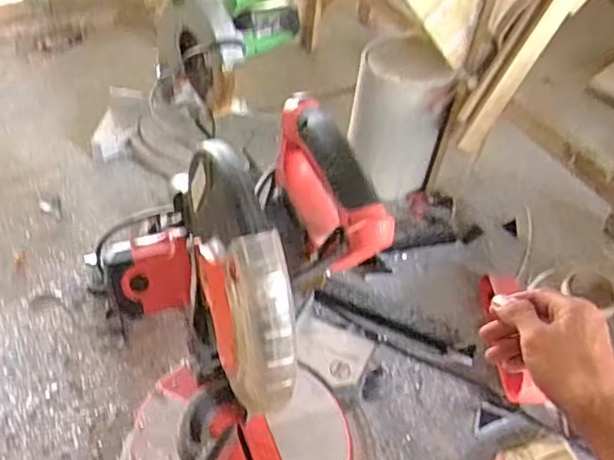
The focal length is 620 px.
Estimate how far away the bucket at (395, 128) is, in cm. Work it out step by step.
Edge pixels: (414, 33), (384, 201)
Physical size ≈ 30.1 cm
Size in pixels = √((414 − 384)² + (201 − 33)²) = 171 px
Depth = focal length × physical size ÷ size in pixels = 620 × 30.1 ÷ 171 = 109.1 cm
